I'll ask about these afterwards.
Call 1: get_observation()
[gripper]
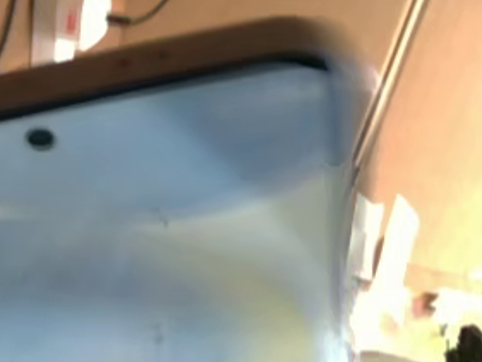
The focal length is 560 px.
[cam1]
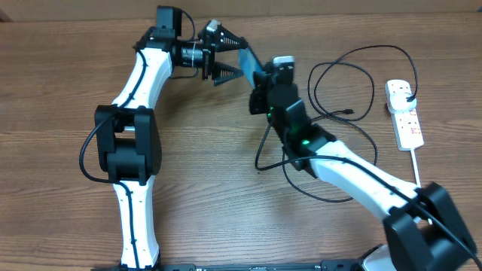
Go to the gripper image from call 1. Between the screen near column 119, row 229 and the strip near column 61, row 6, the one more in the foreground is the screen.
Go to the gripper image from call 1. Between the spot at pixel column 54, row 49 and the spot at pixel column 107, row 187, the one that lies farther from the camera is the spot at pixel column 54, row 49.
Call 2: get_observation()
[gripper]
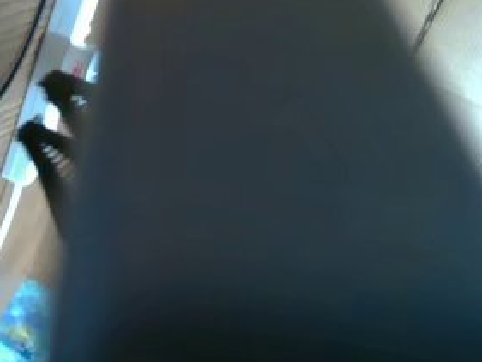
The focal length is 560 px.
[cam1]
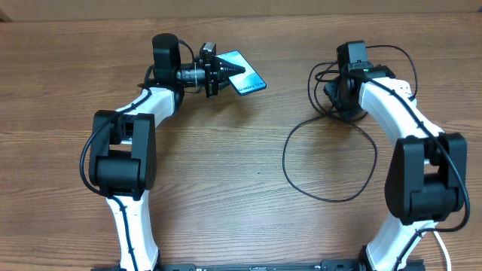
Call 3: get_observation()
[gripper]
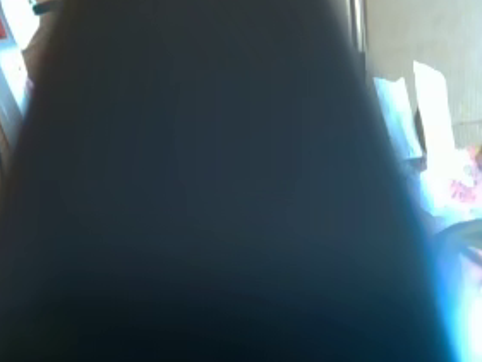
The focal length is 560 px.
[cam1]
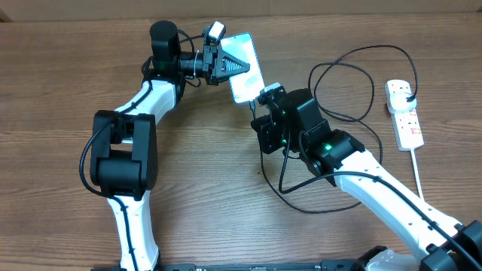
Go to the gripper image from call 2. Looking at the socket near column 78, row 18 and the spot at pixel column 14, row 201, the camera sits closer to the socket near column 78, row 18.
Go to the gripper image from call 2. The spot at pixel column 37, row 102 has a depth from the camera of 49 cm.
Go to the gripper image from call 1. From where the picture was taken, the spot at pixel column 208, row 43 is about 6 cm away.
